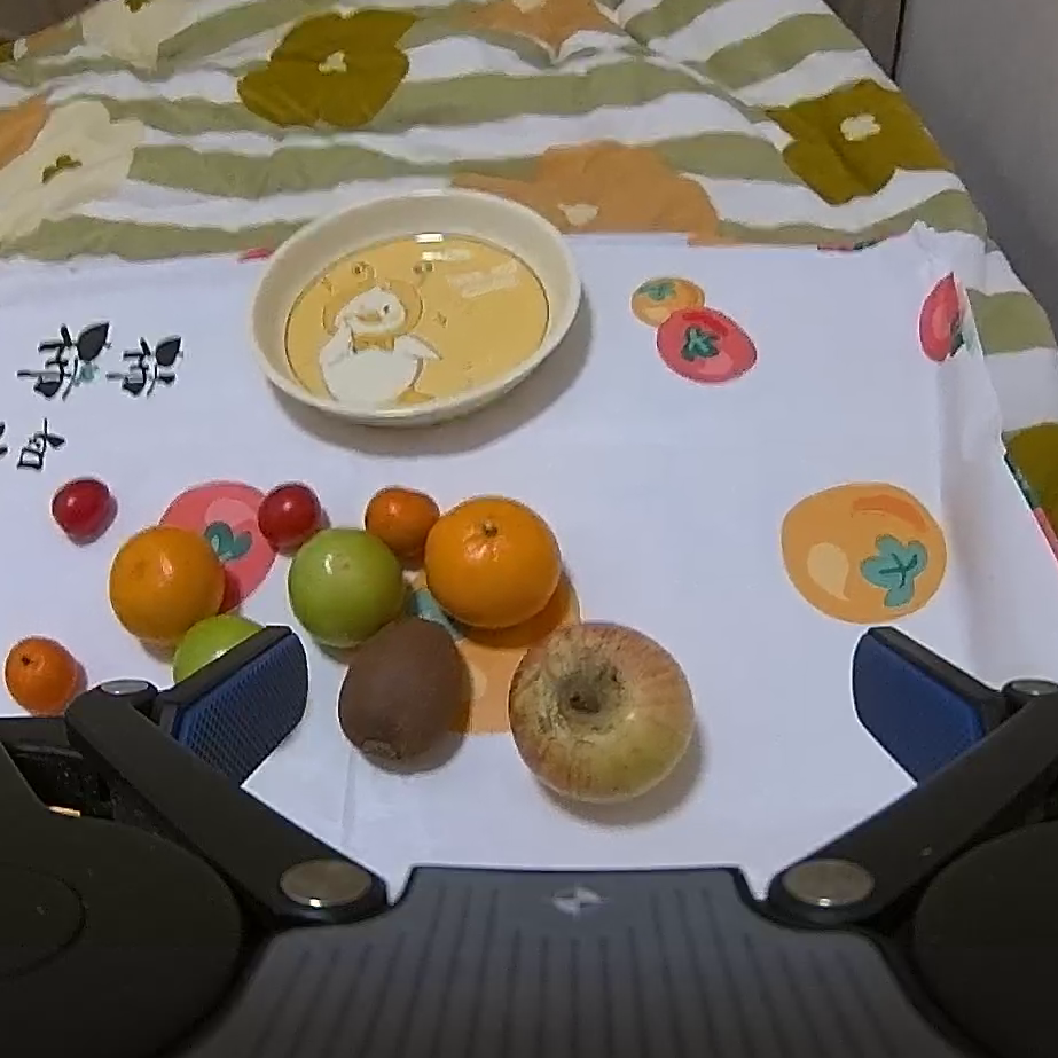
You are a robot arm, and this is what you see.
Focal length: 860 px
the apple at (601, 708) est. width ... 71 mm.
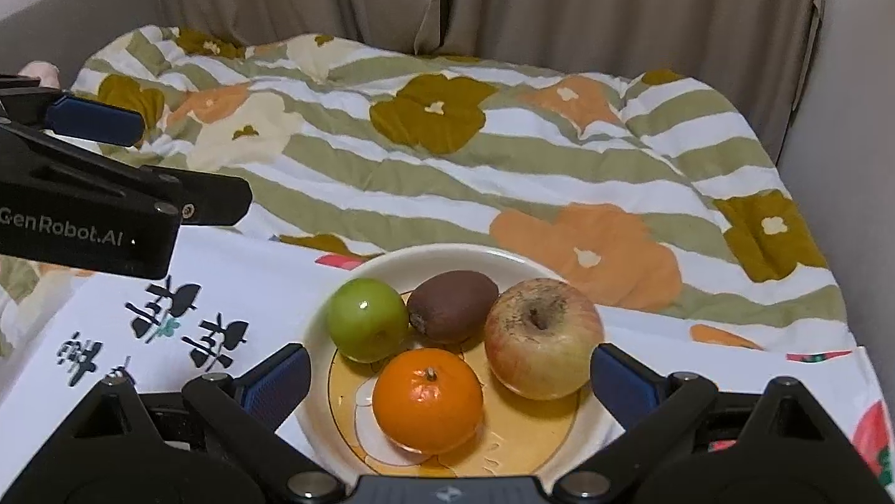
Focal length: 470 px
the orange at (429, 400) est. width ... 60 mm.
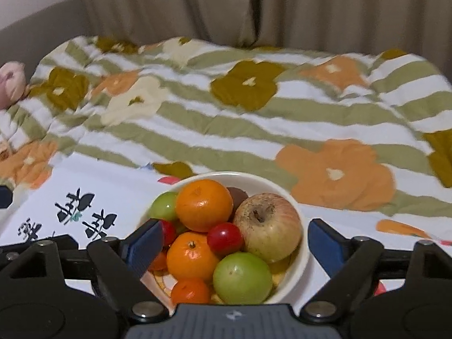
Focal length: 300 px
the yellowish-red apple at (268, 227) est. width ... 59 mm.
